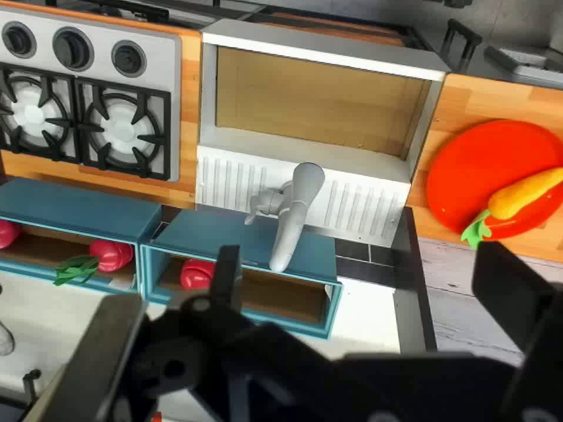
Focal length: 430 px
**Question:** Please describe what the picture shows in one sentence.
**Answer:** The picture shows a toy kitchen with a stove, a sink with a grey faucet, blue shelves holding red toy items, and a carrot-like toy vegetable on a plate, with a black gripper in the foreground.

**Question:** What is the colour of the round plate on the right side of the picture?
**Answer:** The round plate is red.

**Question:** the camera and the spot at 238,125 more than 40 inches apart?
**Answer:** No

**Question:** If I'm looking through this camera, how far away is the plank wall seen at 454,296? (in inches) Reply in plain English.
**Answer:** Estimated at 23.3 inches.

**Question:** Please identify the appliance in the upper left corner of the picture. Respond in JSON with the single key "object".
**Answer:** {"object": "toy stove"}

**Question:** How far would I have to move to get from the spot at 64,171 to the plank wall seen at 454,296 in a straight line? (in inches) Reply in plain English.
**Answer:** It comes to 26.8 inches.

